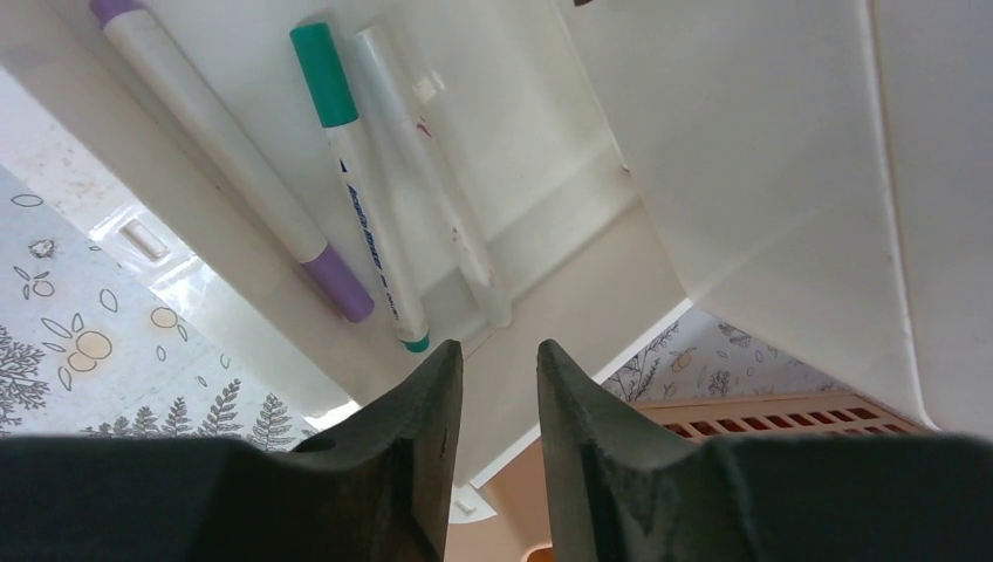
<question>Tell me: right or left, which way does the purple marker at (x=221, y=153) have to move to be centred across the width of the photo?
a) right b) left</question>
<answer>a) right</answer>
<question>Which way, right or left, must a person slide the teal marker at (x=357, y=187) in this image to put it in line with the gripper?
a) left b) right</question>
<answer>b) right</answer>
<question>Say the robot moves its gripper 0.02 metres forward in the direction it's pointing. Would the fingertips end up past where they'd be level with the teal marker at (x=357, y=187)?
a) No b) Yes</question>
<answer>a) No</answer>
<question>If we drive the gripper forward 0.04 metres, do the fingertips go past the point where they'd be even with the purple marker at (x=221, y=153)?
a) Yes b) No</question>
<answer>b) No</answer>
